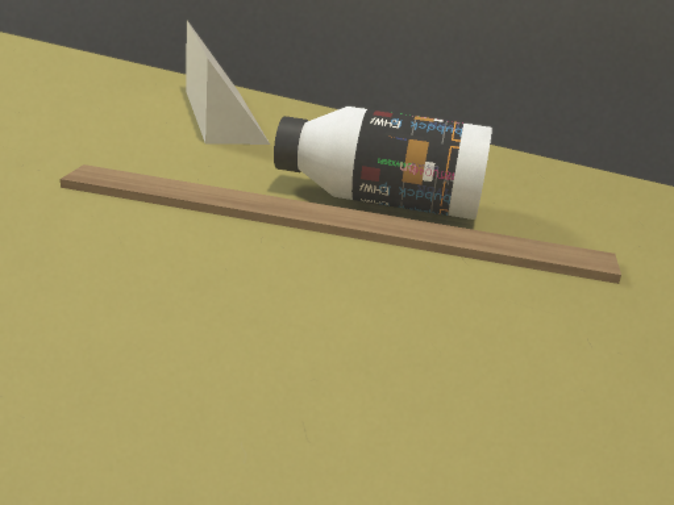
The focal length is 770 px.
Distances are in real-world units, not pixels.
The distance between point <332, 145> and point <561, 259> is 0.130 metres.
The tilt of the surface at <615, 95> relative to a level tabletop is 90 deg.
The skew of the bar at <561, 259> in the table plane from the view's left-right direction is 12 deg.
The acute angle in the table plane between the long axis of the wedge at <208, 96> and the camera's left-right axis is 75 deg.
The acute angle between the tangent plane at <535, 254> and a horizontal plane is 2 deg.
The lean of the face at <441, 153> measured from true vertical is 35 deg.
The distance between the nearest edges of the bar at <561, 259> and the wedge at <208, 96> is 0.081 metres.
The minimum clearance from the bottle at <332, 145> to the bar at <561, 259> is 0.011 metres.
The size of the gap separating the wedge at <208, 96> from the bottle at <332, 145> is 0.062 metres.
